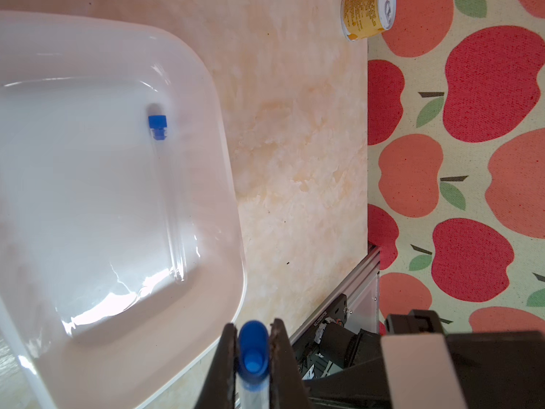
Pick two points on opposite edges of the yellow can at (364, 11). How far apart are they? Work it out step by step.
Actual span ≈ 9.2 cm
Edges: (341, 11), (395, 11)
Span in pixels = 395 - 341 = 54 px
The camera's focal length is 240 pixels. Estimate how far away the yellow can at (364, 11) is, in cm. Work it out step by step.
Depth = focal length × actual span / span in pixels = 240 × 9.2 / 54 = 40.9 cm
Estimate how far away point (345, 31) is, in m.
0.436
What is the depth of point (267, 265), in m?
0.363
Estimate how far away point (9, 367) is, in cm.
17.9
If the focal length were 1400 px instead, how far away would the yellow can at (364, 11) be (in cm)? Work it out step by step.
Depth = focal length × actual span / span in pixels = 1400 × 9.2 / 54 = 238.5 cm
